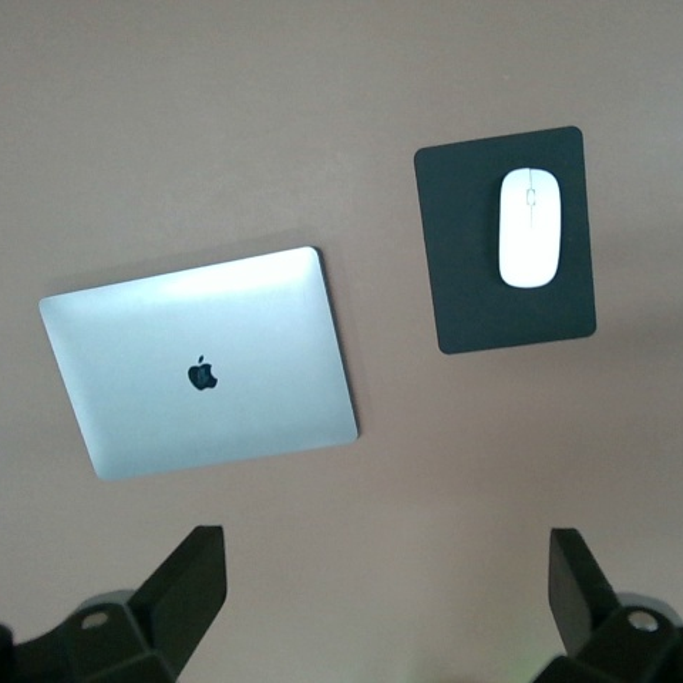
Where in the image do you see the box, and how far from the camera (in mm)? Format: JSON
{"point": null, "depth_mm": null}
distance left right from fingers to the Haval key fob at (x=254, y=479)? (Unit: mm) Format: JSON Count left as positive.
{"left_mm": null}
